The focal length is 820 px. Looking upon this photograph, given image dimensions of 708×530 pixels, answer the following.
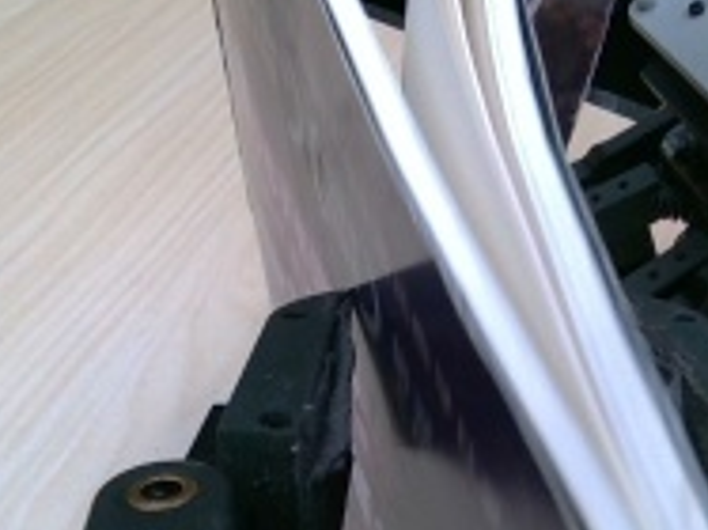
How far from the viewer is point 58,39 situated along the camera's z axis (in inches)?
19.56

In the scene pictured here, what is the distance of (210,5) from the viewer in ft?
1.743

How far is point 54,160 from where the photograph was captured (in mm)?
433

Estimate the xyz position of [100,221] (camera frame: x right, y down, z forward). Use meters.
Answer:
(-0.121, -0.020, 0.408)

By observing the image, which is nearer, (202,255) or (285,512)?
(285,512)

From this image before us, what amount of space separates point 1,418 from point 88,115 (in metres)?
0.186

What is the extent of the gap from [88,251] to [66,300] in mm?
30

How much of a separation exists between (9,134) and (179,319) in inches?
5.99

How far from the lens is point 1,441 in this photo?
329 mm

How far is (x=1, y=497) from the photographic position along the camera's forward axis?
313mm

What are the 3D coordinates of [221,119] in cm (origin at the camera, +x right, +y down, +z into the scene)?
(-7.1, -7.9, 46.3)

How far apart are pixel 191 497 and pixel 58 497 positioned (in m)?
0.272

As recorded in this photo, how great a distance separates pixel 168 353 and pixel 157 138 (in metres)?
0.140

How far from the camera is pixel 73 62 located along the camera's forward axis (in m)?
0.484

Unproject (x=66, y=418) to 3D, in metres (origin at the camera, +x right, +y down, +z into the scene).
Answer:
(-0.116, 0.062, 0.337)

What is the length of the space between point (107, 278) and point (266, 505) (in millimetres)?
327

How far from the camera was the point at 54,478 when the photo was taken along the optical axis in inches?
12.59

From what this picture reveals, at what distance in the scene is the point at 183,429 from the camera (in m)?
0.337

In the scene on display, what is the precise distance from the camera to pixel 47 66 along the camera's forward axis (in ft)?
1.577
